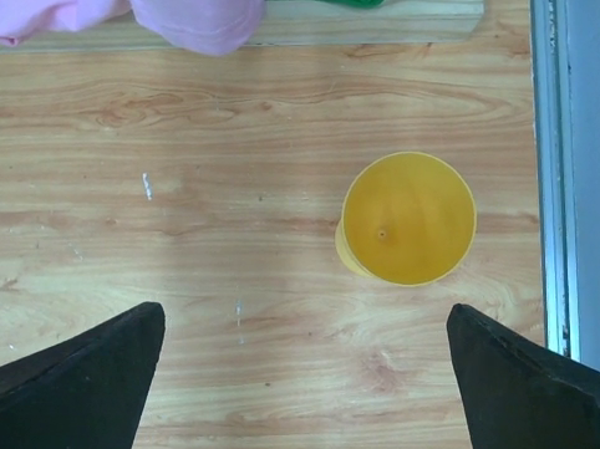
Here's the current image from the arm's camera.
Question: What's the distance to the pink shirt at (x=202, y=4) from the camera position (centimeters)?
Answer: 26.1

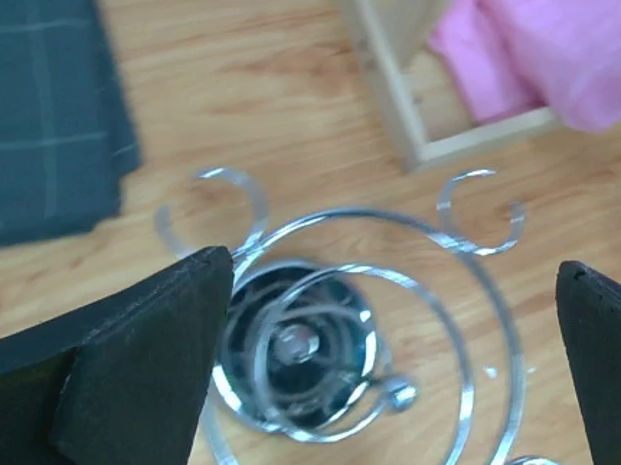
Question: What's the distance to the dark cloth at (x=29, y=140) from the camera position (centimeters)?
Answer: 44.0

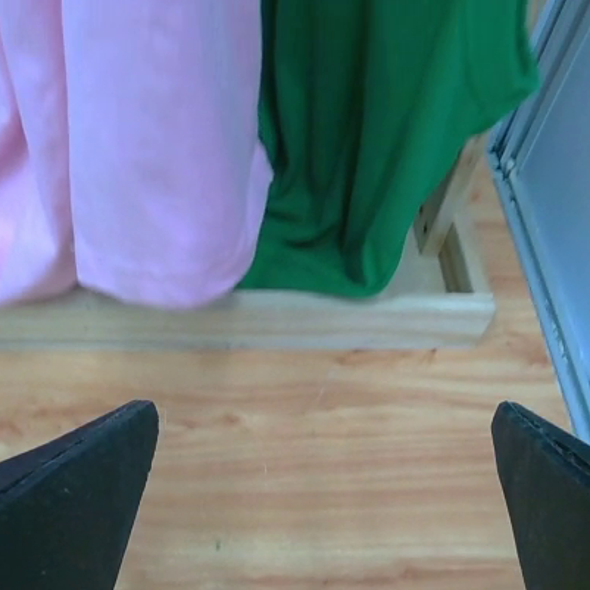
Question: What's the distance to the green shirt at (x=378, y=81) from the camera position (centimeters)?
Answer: 32.5

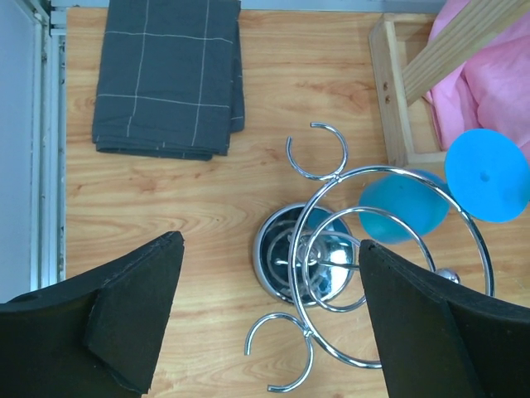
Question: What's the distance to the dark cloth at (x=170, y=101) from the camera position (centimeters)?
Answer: 44.8

